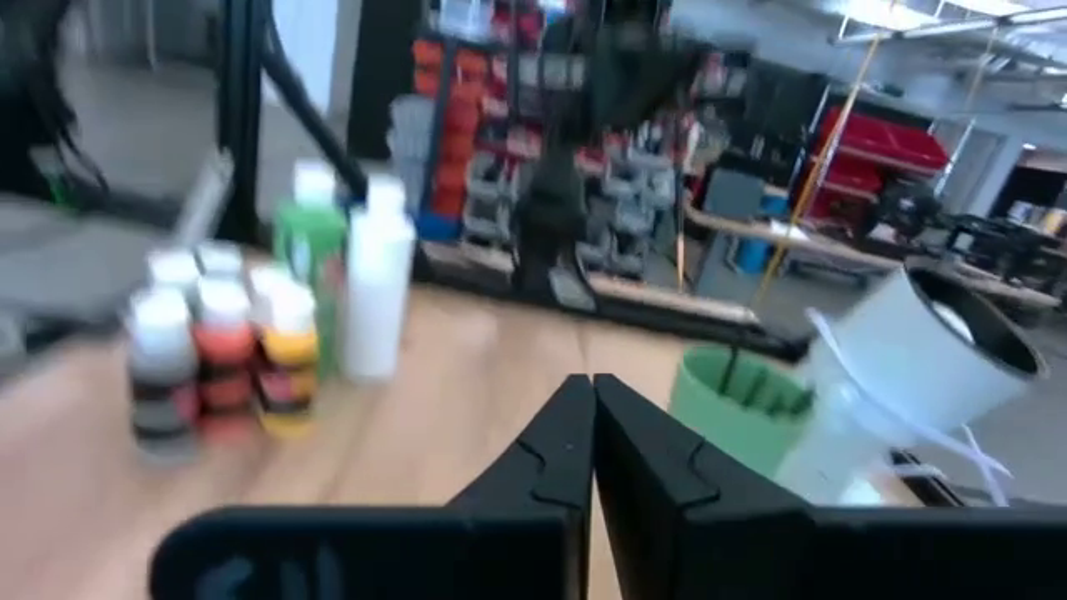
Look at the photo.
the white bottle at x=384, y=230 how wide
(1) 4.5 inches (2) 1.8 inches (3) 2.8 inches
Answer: 2
